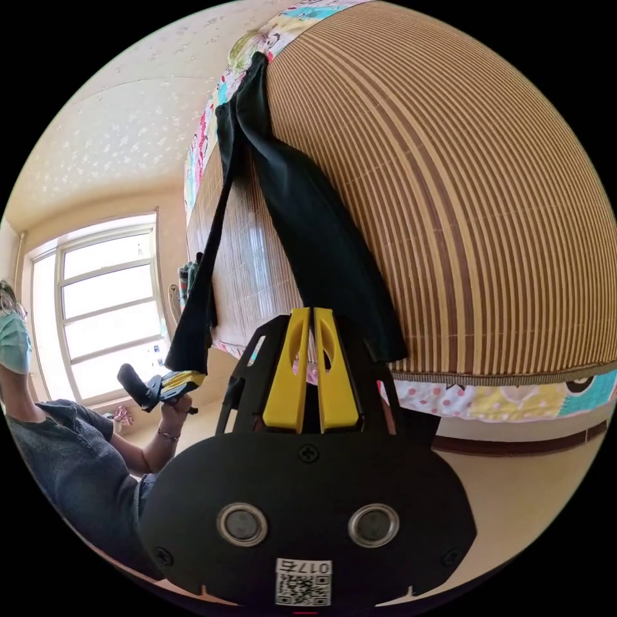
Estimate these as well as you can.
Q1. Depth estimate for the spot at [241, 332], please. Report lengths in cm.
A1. 47.9 cm, roughly.

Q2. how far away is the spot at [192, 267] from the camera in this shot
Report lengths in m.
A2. That's 0.609 m.

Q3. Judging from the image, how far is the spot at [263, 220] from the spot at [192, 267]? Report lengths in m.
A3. approx 0.494 m

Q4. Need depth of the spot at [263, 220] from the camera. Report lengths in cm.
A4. Estimated at 28.6 cm.

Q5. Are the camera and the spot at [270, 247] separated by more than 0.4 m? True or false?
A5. false

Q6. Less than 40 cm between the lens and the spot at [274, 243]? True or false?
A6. true

